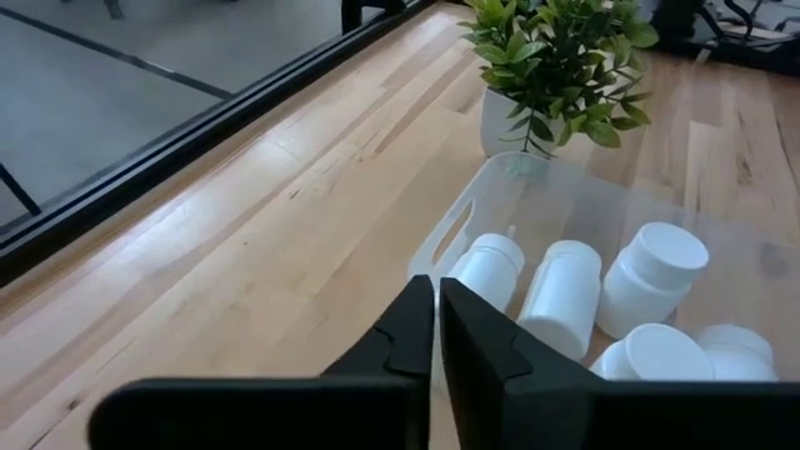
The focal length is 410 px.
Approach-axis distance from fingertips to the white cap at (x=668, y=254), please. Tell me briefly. Around 106 mm forward.
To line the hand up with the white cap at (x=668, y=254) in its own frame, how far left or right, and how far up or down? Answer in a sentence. It's 135 mm right and 33 mm down in the gripper's frame.
